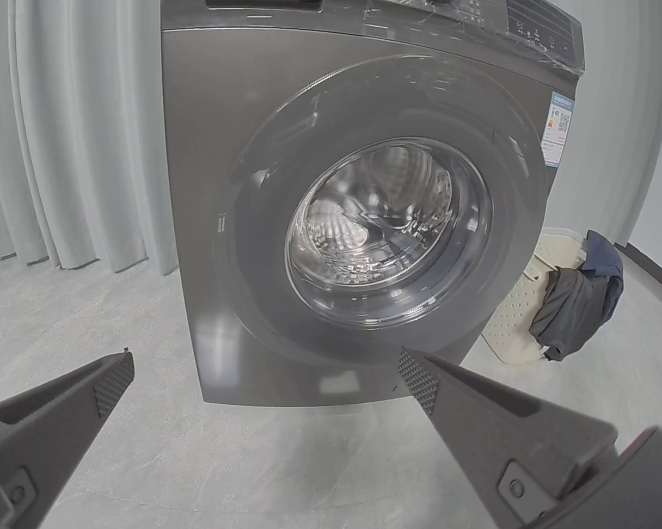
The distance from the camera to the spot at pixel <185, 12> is 185 mm.
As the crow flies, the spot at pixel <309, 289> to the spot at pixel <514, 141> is 346 mm.
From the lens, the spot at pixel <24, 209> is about 632 mm away.
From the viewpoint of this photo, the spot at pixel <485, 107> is 282 mm away.
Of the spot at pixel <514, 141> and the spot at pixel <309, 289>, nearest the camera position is the spot at pixel <514, 141>.
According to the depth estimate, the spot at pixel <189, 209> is 317 mm from the camera.
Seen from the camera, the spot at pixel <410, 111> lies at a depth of 280 mm.
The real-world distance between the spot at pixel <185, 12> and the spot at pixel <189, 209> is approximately 230 mm.
